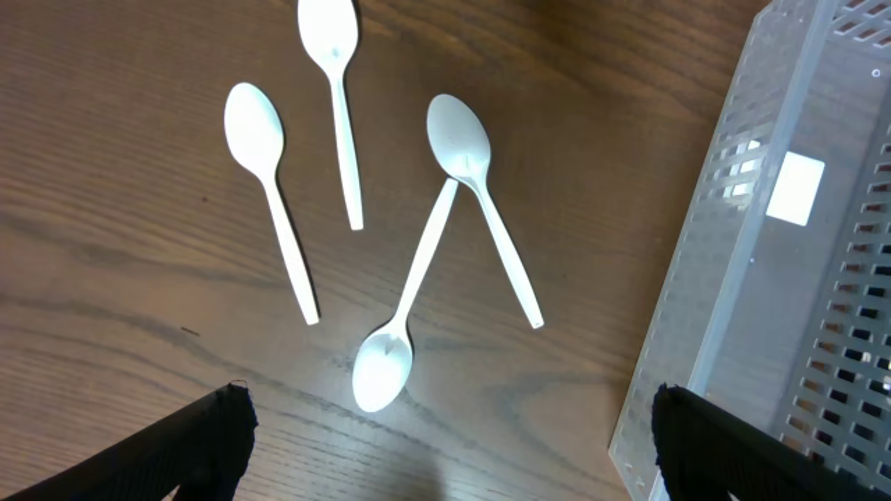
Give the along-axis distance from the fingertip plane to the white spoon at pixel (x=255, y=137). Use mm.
230mm
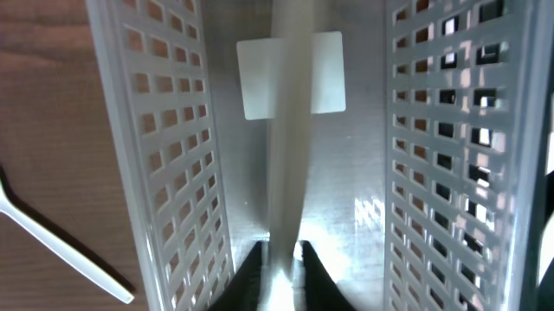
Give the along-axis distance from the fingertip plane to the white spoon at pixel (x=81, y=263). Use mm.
67mm
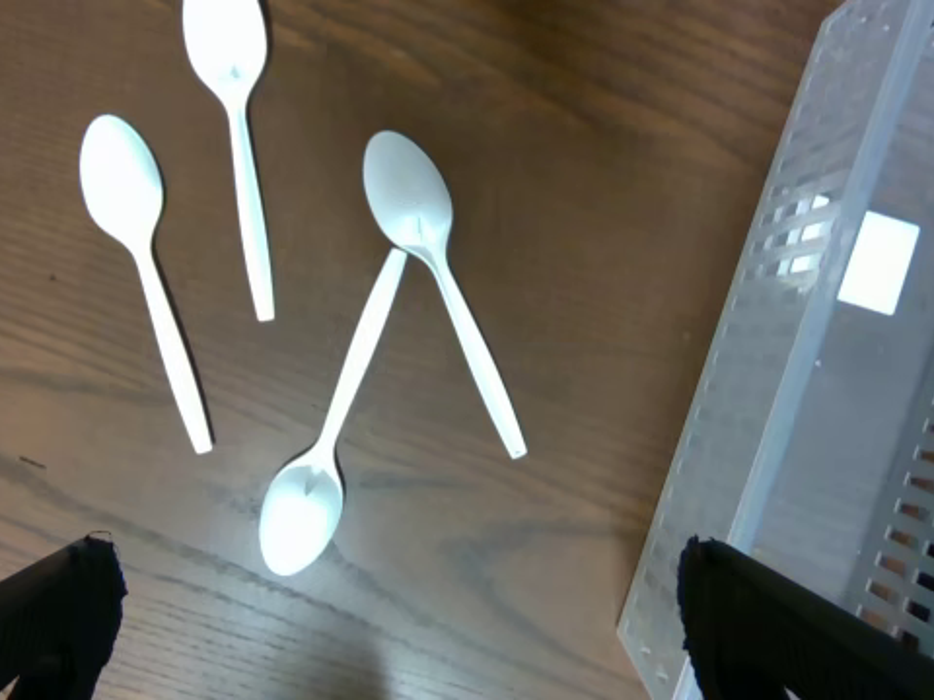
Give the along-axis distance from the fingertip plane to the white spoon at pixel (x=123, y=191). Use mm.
230mm
